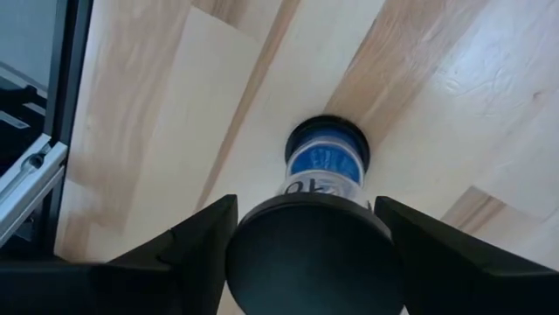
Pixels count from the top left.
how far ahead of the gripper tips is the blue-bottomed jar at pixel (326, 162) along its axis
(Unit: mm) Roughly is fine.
21 millimeters
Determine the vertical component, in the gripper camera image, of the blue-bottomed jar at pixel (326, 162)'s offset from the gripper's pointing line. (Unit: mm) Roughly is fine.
11 millimeters up
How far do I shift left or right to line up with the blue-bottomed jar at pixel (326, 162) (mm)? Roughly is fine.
10 millimeters to the right
